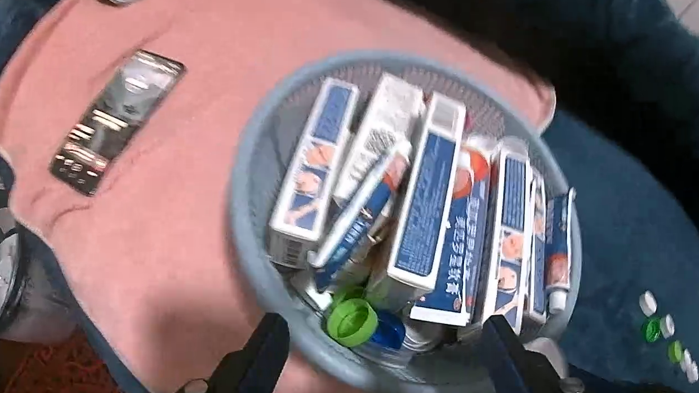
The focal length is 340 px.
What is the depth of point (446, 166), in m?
0.18
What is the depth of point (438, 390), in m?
0.16
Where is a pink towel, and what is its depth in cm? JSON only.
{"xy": [144, 251], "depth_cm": 19.9}
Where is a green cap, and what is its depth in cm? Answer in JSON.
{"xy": [351, 324], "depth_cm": 19.2}
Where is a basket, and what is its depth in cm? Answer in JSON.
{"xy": [444, 377], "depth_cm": 17.8}
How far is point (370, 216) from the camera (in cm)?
15.6
